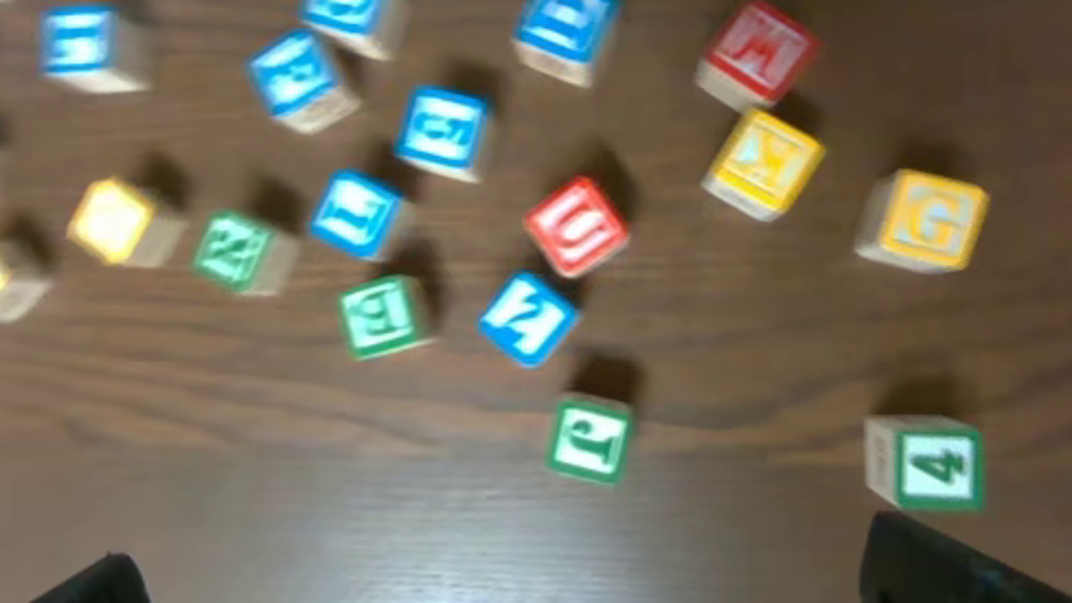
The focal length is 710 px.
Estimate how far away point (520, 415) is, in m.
0.324
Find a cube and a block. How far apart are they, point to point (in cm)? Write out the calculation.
Cube: pixel (921, 446), depth ≈ 26.5 cm
Block: pixel (917, 233), depth ≈ 26.4 cm
Gap in the image plane ≈ 8.0 cm
Depth gap = 26.5 − 26.4 = 0.1 cm
Total distance = √(gap in the image plane² + depth gap²) = √(8.0² + 0.1²) = 8.0 cm
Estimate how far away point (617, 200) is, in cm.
31.4
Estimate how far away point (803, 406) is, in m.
0.302
